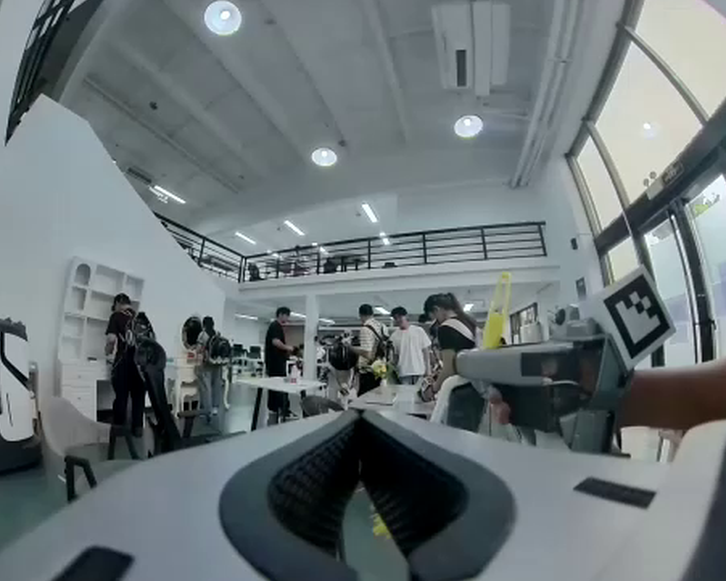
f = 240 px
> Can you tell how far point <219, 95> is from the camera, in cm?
~363.5 cm.
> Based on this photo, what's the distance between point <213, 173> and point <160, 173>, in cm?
~154.5 cm.
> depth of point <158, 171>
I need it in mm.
~4921 mm.
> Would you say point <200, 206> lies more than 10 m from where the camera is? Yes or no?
No.
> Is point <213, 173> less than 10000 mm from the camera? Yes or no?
Yes.
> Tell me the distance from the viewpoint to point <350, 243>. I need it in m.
~5.508 m.
